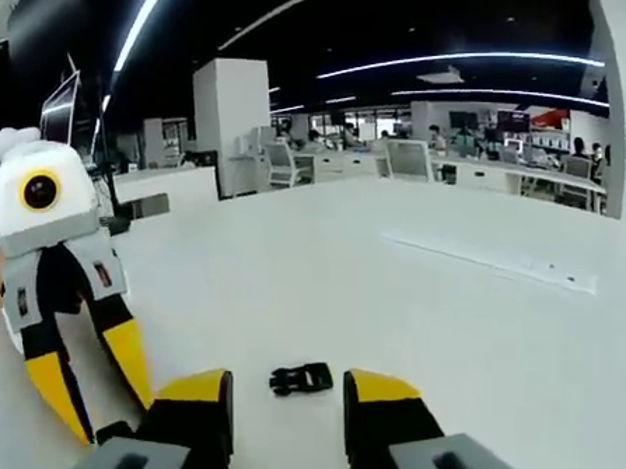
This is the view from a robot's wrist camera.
Find the distance between the long white strip at [489, 262] and the camera. A rough figure will do.
Answer: 289 millimetres
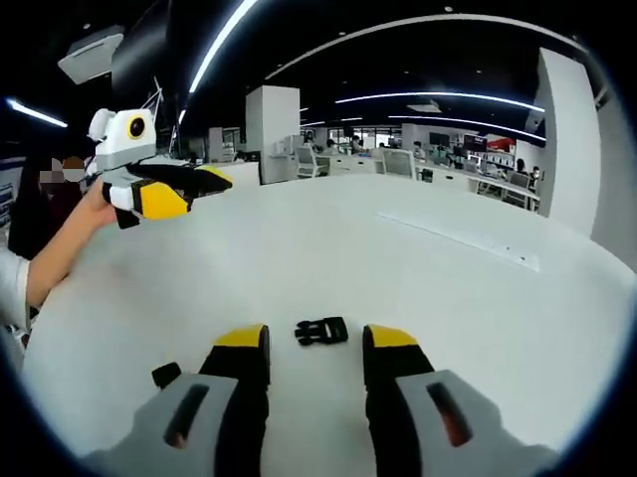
Find the distance between point [265, 278] and the camera. A rough figure will do.
Answer: 189 millimetres
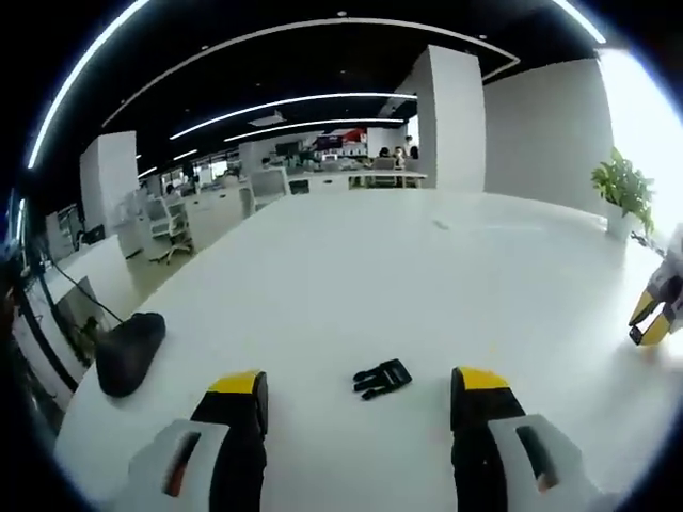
Find the distance between the white table at [352, 277] and the camera. A rough figure will do.
Answer: 243 millimetres
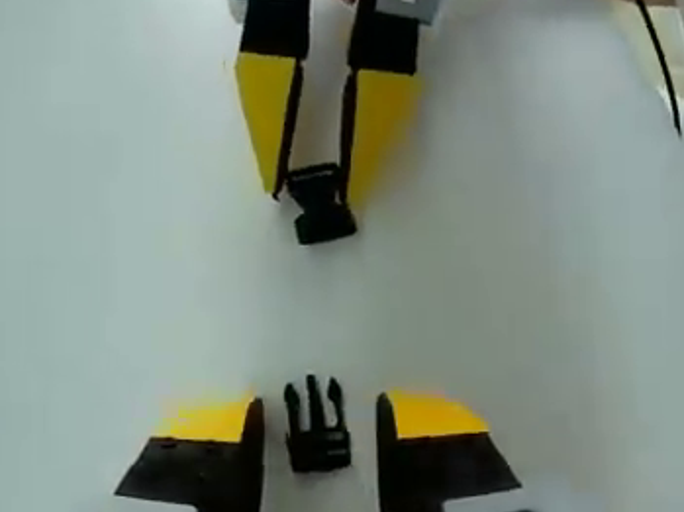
Find the distance between point [471, 312] and the camera. A rough figure will do.
Answer: 149 millimetres
